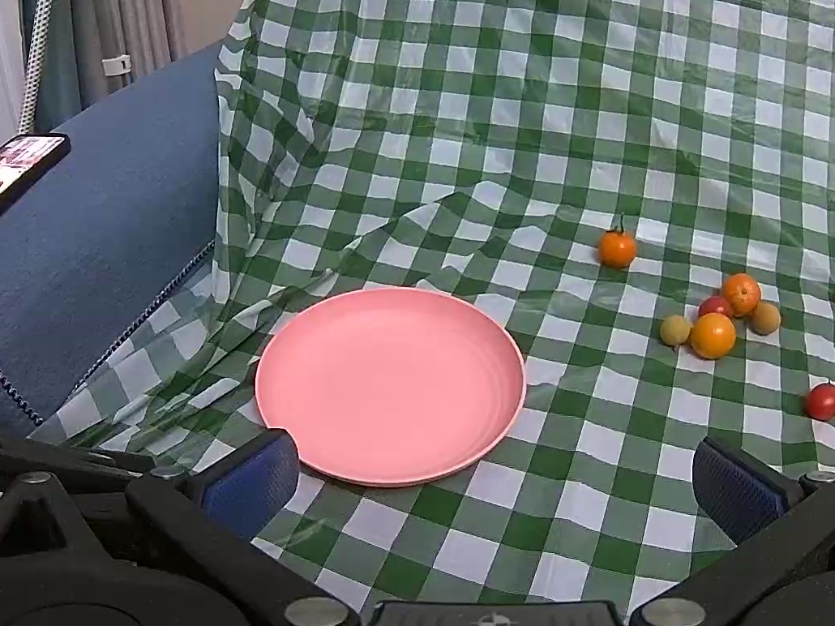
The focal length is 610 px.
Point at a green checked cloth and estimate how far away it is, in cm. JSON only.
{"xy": [486, 46], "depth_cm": 67.5}
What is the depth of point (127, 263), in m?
0.418
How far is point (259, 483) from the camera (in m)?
0.109
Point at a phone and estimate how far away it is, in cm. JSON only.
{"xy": [32, 152], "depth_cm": 37.6}
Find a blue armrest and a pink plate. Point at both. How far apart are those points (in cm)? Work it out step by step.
Blue armrest: at (5, 324), depth ≈ 30.2 cm
Pink plate: at (391, 387), depth ≈ 45.1 cm
Difference in the image plane ≈ 25.0 cm
Depth difference = 45.1 - 30.2 = 14.9 cm
Distance = √(difference in the image plane² + depth difference²) = √(25.0² + 14.9²) = 29.1 cm
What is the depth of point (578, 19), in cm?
65.6
